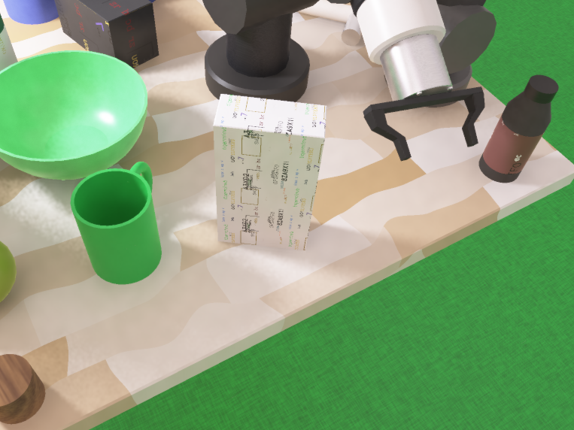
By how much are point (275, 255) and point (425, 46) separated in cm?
24.5

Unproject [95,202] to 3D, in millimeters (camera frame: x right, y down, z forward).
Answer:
(-179, -12, 528)

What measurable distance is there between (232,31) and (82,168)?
0.724 ft

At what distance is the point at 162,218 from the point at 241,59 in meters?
0.221

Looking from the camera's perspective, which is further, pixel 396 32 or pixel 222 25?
pixel 222 25

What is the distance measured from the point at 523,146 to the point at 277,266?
0.299 meters

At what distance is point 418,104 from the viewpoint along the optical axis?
52.6 cm

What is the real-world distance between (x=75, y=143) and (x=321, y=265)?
0.314 meters

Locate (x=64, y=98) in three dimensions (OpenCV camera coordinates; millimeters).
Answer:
(-260, -136, 662)

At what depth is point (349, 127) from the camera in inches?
27.55

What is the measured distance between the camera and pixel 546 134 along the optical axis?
2020 millimetres

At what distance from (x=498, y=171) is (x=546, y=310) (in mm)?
1082

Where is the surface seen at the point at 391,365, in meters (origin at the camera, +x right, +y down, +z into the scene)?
(0.265, 0.383, 1.432)

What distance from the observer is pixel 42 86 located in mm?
649

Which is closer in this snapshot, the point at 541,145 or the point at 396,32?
the point at 396,32

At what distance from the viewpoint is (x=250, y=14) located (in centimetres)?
59.1

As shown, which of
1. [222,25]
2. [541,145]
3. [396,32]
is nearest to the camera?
[396,32]

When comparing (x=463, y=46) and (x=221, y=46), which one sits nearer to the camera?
(x=463, y=46)

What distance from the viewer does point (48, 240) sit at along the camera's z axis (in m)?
0.566

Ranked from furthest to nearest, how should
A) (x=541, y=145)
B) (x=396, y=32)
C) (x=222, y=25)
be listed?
(x=541, y=145) → (x=222, y=25) → (x=396, y=32)

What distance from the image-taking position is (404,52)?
512 mm

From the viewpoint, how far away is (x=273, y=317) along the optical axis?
0.531 metres

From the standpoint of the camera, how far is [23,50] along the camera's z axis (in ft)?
2.444
